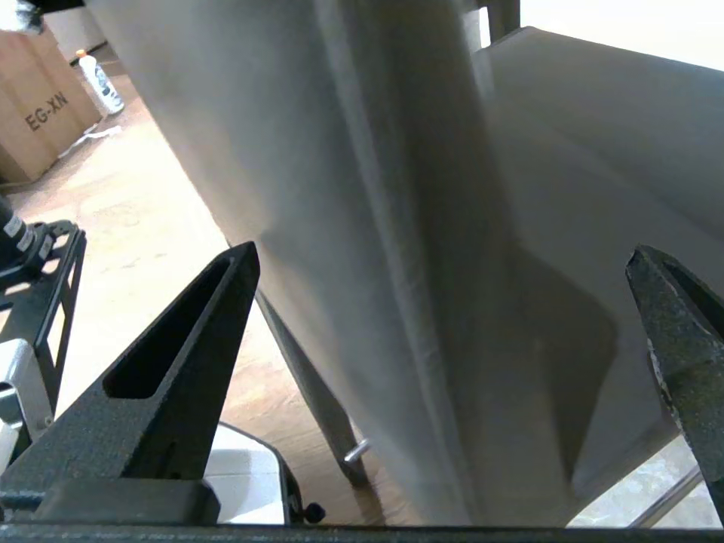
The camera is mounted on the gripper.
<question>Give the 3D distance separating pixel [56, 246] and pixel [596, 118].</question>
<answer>667 mm.</answer>
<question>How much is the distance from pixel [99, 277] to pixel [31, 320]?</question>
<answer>902 mm.</answer>
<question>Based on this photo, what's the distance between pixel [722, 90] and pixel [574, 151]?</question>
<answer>123 mm.</answer>
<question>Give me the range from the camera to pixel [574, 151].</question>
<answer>330 mm.</answer>
